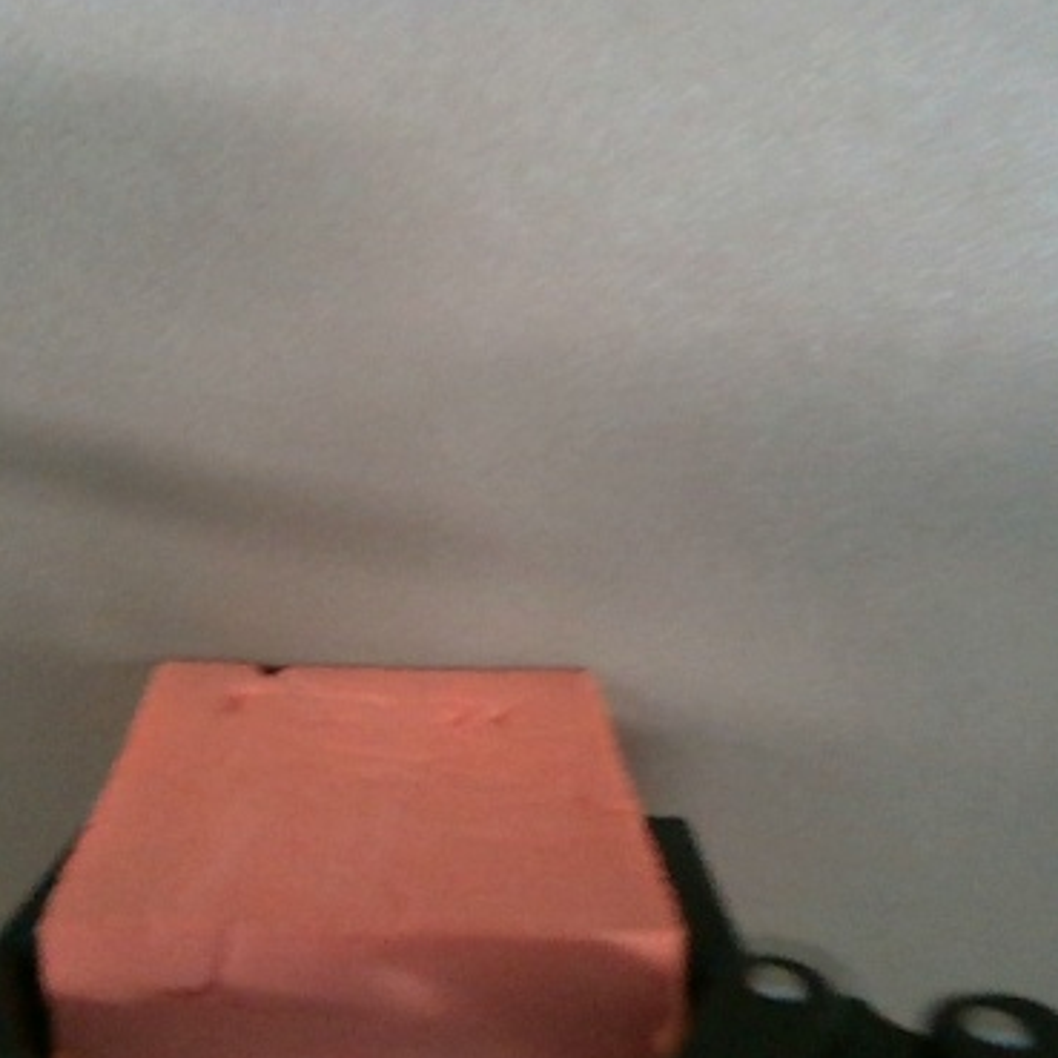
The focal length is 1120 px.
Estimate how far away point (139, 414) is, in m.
0.144
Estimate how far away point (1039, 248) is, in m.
0.141
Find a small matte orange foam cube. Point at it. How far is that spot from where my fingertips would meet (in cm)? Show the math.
Where the fingertips would meet: at (392, 902), depth ≈ 16.4 cm
Small matte orange foam cube: at (359, 916), depth ≈ 10.7 cm
Ahead = object depth − fingertip depth = 10.7 − 16.4 = -5.7 cm
Right of the fingertips ≈ 0.0 cm
Down from the fingertips ≈ -2.0 cm
Distance = √(ahead² + right² + down²) = √((-5.7)² + 0.0² + (-2.0)²) = 6.0 cm
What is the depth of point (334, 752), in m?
0.133
